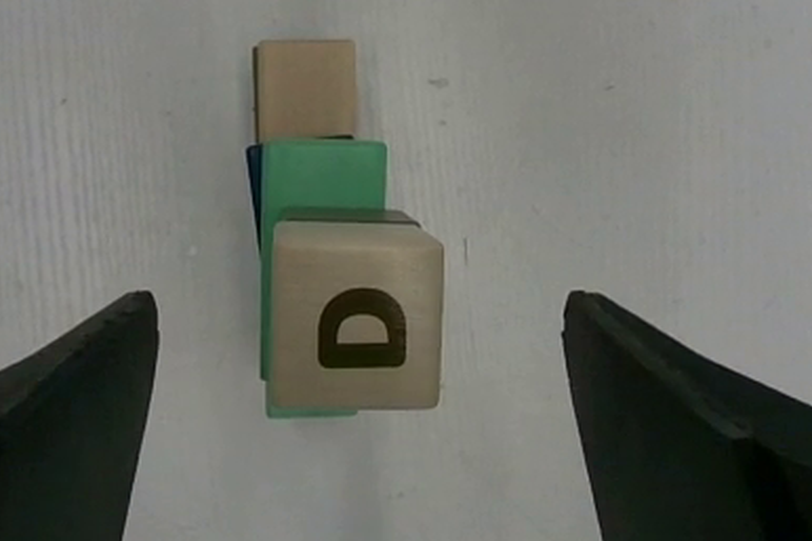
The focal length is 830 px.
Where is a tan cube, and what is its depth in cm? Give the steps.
Pixel: (303, 78)
Edge pixels: (255, 91), (356, 91)
Apparent size = 356 - 255 = 101 px
Real size ≈ 3.1 cm
Distance = focal length · real size / apparent size = 830 · 3.1 / 101 = 25.5 cm
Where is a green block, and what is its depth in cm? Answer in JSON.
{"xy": [308, 173], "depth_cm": 19.8}
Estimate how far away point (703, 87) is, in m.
0.310
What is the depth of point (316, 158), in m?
0.198
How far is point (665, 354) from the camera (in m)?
0.108
